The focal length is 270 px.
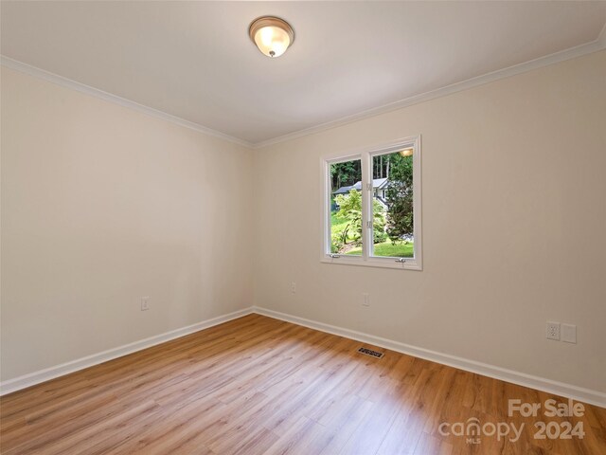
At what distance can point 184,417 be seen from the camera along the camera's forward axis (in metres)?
1.76

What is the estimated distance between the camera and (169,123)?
3031mm

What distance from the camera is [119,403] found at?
190 cm

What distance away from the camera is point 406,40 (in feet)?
6.01

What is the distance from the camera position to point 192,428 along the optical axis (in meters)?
1.66

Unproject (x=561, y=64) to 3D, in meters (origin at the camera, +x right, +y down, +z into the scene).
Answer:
(1.91, -1.19, 1.98)

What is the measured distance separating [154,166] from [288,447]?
9.15 ft

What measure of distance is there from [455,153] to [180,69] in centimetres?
243

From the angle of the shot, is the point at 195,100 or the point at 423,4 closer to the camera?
the point at 423,4

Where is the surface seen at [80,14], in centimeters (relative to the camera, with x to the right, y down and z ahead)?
(-133, -127, 161)

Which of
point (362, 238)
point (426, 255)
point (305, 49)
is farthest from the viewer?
point (362, 238)

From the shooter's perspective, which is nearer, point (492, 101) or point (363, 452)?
point (363, 452)

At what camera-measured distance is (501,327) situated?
86.2 inches

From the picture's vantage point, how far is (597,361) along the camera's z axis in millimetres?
1857

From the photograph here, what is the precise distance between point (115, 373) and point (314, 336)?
190 centimetres

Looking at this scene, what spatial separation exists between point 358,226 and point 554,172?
169cm

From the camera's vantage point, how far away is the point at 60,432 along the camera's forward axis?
1.63 meters

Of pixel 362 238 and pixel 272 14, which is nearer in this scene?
pixel 272 14

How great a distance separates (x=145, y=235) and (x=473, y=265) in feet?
10.4

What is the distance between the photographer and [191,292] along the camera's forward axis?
3217mm

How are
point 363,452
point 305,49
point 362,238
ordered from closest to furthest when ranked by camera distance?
1. point 363,452
2. point 305,49
3. point 362,238

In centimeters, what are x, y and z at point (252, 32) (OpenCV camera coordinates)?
(-33, -125, 173)

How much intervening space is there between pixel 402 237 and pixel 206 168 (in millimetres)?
2488
